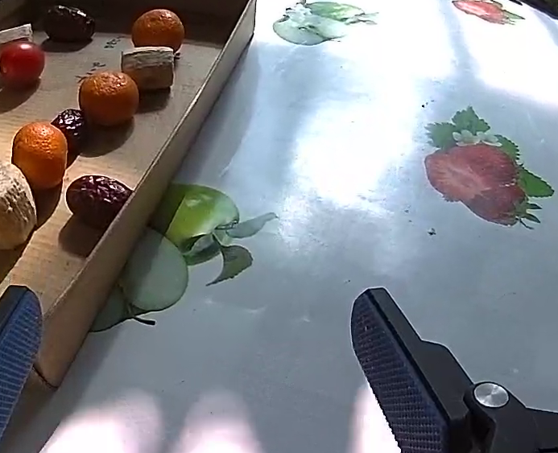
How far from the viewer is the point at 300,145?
0.838ft

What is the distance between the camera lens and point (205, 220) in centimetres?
21.7

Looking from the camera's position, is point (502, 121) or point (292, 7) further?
point (292, 7)

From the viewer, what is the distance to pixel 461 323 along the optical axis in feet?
0.604

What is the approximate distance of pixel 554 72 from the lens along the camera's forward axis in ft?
1.079

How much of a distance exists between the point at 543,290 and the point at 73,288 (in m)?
0.188

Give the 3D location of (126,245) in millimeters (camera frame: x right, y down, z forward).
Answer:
(-59, 8, 186)

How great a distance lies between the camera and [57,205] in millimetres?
212

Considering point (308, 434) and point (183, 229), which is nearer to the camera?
point (308, 434)

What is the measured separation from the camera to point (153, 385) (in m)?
0.162

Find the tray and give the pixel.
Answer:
(202, 86)

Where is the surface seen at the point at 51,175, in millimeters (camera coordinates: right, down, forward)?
(-102, -22, 205)

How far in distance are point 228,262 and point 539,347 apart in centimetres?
13.4

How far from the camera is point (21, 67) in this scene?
265mm

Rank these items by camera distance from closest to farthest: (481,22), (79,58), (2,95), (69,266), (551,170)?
(69,266)
(551,170)
(2,95)
(79,58)
(481,22)

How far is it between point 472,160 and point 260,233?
4.96 inches

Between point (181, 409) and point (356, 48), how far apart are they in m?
0.273

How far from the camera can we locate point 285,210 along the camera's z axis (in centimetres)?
22.3
